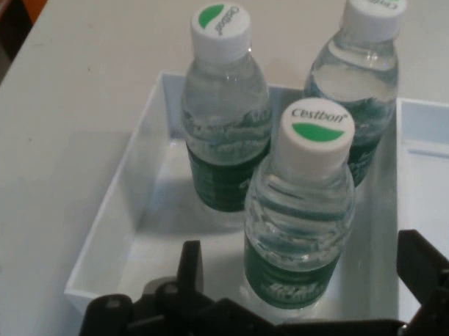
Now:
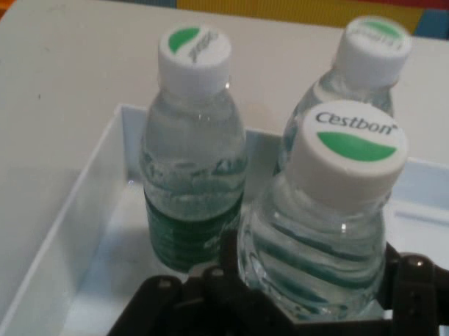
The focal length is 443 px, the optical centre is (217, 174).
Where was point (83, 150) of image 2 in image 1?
[131, 113]
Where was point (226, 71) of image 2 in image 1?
[247, 39]
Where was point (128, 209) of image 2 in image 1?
[174, 162]
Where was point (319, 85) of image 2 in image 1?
[331, 43]
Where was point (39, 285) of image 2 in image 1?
[109, 223]
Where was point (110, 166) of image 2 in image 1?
[156, 126]
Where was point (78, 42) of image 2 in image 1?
[119, 14]
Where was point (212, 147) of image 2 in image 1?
[239, 103]
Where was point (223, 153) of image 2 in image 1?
[249, 108]
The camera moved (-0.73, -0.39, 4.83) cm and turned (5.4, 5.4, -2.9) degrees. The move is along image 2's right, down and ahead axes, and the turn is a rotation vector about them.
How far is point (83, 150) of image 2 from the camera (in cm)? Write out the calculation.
In image 1: (131, 113)
Lens distortion: small
Corrected for the turn = (131, 113) rotated by (-5.4, -5.4, 2.9) degrees = (90, 149)
Parallax in x = 90 - 83 = 7 px, too small to triangulate
Depth by eye ≈ 39.5 cm
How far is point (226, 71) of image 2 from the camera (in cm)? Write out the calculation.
In image 1: (247, 39)
Lens distortion: small
Corrected for the turn = (247, 39) rotated by (-5.4, -5.4, 2.9) degrees = (211, 84)
Parallax in x = 211 - 226 = -15 px
Pixels from centre = 211 - 217 = -6 px
Depth = (focal length × move right - pixels from centre × move ahead) / parallax = (443 × (-0.73) - (-6) × 4.83) / (-15) = (-323.39 - (-28.98)) / (-15) = -294.41 / (-15) = 19.6 cm
